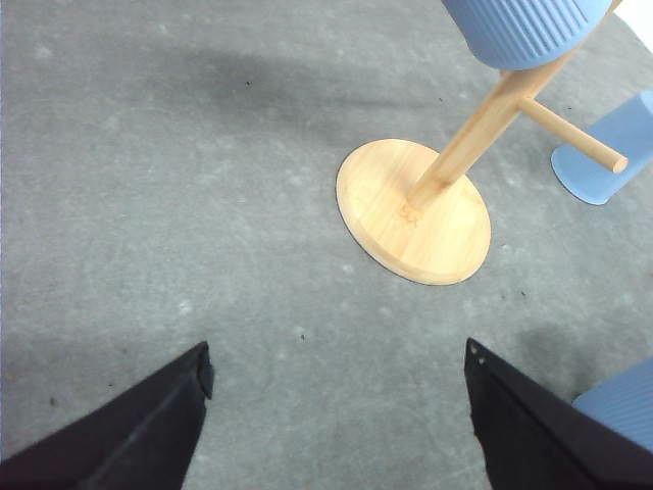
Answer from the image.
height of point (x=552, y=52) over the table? Its height is 0.196 meters.
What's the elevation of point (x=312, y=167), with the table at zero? Its height is 0.000 meters.
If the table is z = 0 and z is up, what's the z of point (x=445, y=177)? Its height is 0.058 meters.
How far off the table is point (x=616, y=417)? It's 0.052 meters up.
